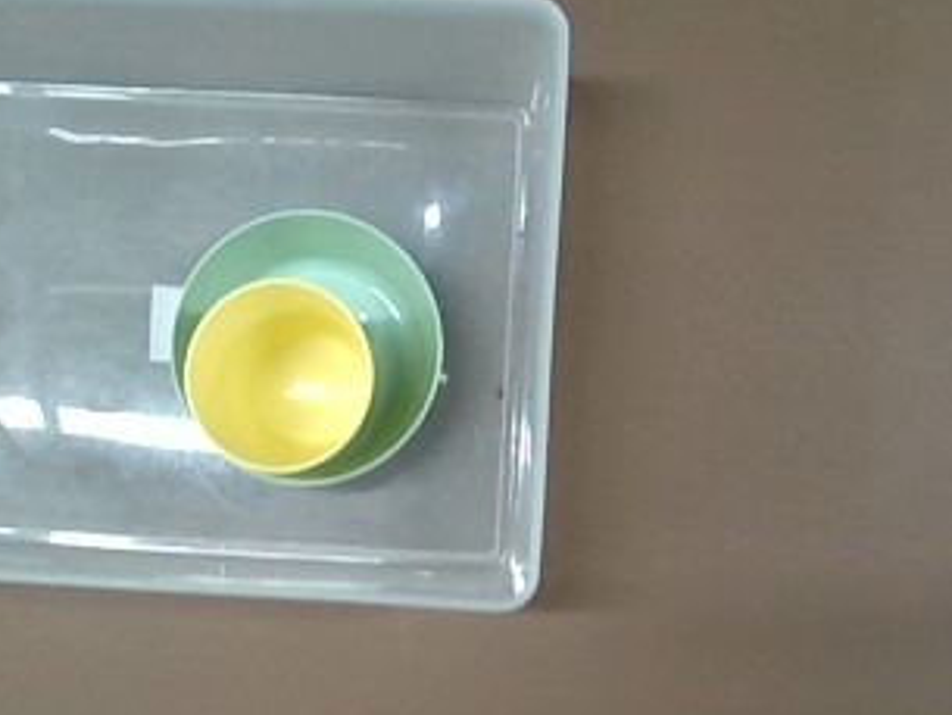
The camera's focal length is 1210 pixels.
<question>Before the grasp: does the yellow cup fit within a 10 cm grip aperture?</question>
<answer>yes</answer>
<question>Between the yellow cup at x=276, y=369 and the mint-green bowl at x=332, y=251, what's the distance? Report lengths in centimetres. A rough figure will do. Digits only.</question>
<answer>8</answer>
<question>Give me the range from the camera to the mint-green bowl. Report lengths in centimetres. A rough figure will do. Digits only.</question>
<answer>56</answer>
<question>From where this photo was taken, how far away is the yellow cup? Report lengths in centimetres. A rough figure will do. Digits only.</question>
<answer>51</answer>
